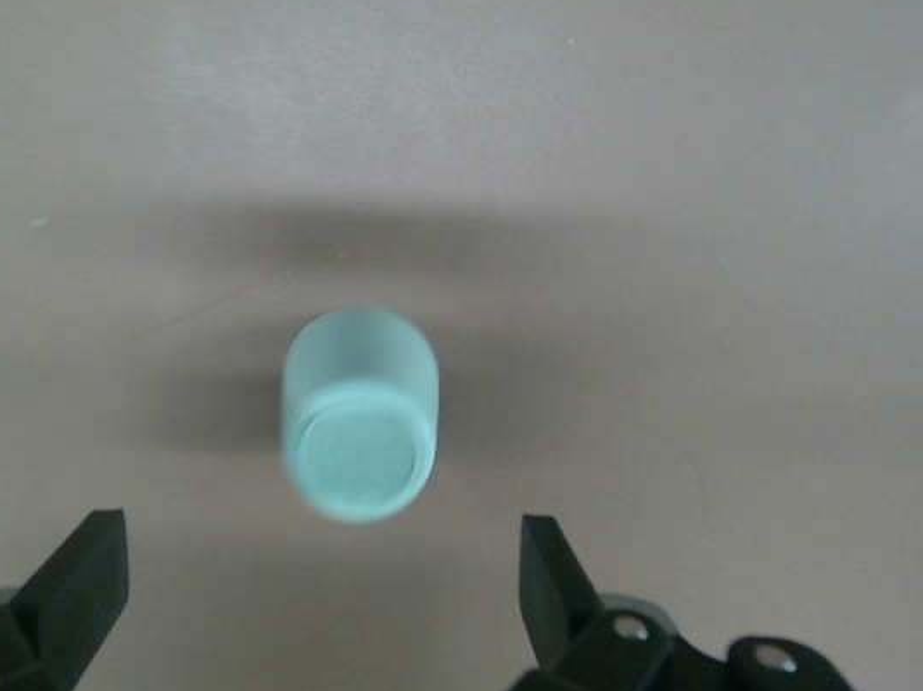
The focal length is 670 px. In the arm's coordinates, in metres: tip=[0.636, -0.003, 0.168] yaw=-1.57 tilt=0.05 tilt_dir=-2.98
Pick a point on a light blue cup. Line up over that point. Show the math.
Light blue cup: at (360, 379)
Going straight down, the gripper lands at: (339, 422)
Offset right in the picture ≈ 0.007 m
Offset up in the picture ≈ 0.014 m
Picture right, in the arm's axes = (cos(yaw), sin(yaw)) = (cos(-1.57), sin(-1.57)) = (0.001, -1.000)
Picture up, in the arm's axes = (-sin(yaw), cos(yaw)) = (1.000, 0.001)
Move = offset right * picture right + offset up * picture up = 0.007 * (0.001, -1.000) + 0.014 * (1.000, 0.001) = (0.014, -0.007) m
Target = tip + move = (0.636, -0.003) + (0.014, -0.007) = (0.650, -0.010) m
Length of the move = sqrt(0.014^2 + (-0.007)^2) = 0.016 m
Lined up to begin with (within 0.02 m)? 0.016 < 0.02, so yes
